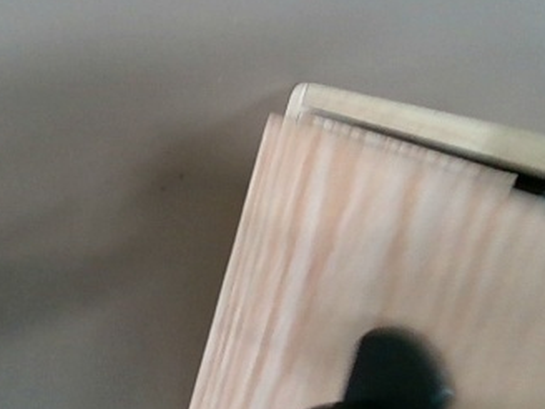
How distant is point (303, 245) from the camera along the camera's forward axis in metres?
0.187

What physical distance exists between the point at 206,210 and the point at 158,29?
0.119m

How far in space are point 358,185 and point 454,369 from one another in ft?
0.171

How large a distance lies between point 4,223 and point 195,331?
0.158 metres

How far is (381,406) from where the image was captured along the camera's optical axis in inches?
6.46

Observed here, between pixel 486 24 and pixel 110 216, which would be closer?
pixel 110 216

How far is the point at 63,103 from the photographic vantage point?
1.131 ft

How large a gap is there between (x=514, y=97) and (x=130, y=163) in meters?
0.349

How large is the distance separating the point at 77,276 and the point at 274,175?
0.223 m

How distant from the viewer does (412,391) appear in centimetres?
15.9

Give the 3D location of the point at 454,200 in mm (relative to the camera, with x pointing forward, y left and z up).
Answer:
(156, -42, 1)

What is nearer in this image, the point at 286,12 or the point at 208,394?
the point at 208,394

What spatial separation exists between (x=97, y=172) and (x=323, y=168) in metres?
0.217

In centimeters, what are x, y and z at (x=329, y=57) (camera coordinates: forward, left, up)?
(44.2, -3.7, 9.8)

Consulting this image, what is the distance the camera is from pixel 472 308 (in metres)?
0.151

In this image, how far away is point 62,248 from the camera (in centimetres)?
36.8

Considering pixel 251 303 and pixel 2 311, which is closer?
pixel 251 303

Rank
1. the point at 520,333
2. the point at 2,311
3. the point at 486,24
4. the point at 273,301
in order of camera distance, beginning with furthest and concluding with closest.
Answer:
1. the point at 486,24
2. the point at 2,311
3. the point at 273,301
4. the point at 520,333

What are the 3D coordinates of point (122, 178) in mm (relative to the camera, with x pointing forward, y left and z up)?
(378, 90, 15)

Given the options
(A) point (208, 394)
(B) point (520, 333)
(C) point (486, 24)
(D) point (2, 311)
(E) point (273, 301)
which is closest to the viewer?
(B) point (520, 333)

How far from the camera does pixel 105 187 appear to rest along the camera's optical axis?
14.71 inches

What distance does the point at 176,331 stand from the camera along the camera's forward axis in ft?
1.426

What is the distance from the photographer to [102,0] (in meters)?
0.342
